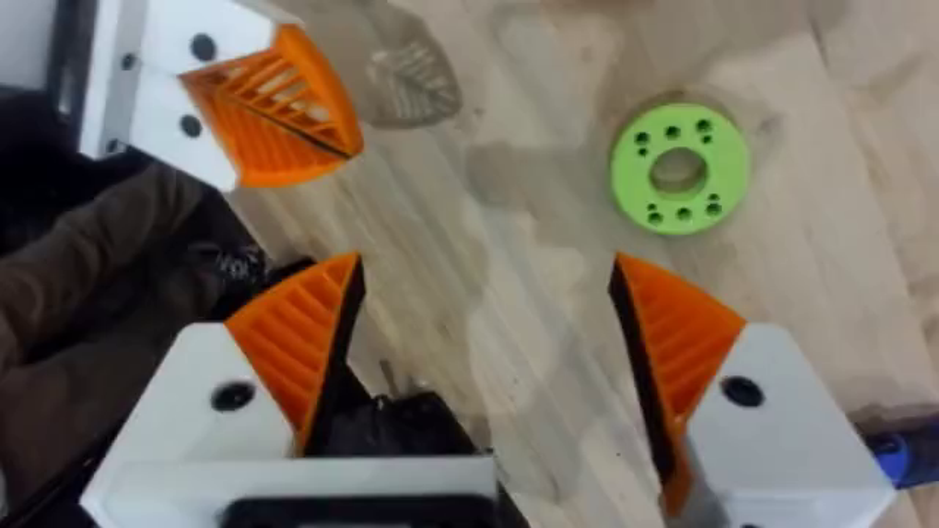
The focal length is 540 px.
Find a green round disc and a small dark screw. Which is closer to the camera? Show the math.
Green round disc: pixel (677, 210), depth ~ 36.6 cm
Small dark screw: pixel (232, 395), depth ~ 12.3 cm
Depths: 12.3 < 36.6
Answer: small dark screw
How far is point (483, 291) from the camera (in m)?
0.452
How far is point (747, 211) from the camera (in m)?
0.376
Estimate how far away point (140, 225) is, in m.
1.141
